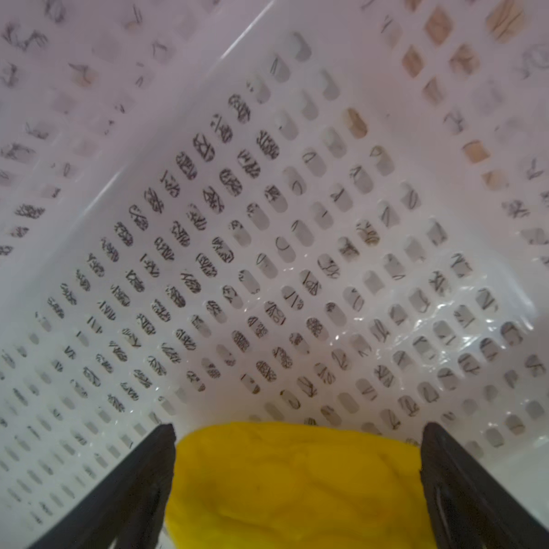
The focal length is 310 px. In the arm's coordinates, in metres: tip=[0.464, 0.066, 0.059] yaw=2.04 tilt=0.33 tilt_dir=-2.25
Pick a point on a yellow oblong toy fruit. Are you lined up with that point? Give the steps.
Yellow oblong toy fruit: pixel (271, 485)
Where the gripper would land: (308, 374)
Error right in the image ≈ -0.008 m
Error up in the image ≈ -0.016 m
Image right, in the arm's axes = (cos(yaw), sin(yaw)) = (cos(2.04), sin(2.04)) = (-0.452, 0.892)
Image up, in the arm's axes = (-sin(yaw), cos(yaw)) = (-0.892, -0.452)
Move = error right * image right + error up * image up = -0.008 * (-0.452, 0.892) + (-0.016) * (-0.892, -0.452) = (0.018, 0.000) m
Goal = tip + move = (0.464, 0.066) + (0.018, 0.000) = (0.482, 0.066) m
Length of the move = sqrt(0.018^2 + 0.000^2) = 0.018 m
Lined up (within 0.02 m)? 0.018 < 0.02, so yes
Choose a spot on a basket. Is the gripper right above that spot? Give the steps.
Basket: pixel (375, 216)
Where the gripper would land: (308, 374)
Error right in the image ≈ 0.025 m
Error up in the image ≈ 0.064 m
Image right, in the arm's axes = (cos(yaw), sin(yaw)) = (cos(2.04), sin(2.04)) = (-0.452, 0.892)
Image up, in the arm's axes = (-sin(yaw), cos(yaw)) = (-0.892, -0.452)
Move = error right * image right + error up * image up = 0.025 * (-0.452, 0.892) + 0.064 * (-0.892, -0.452) = (-0.068, -0.007) m
Goal = tip + move = (0.464, 0.066) + (-0.068, -0.007) = (0.396, 0.059) m
Length of the move = sqrt((-0.068)^2 + (-0.007)^2) = 0.068 m
Lined up (within 0.02 m)? 0.068 >= 0.02, so no
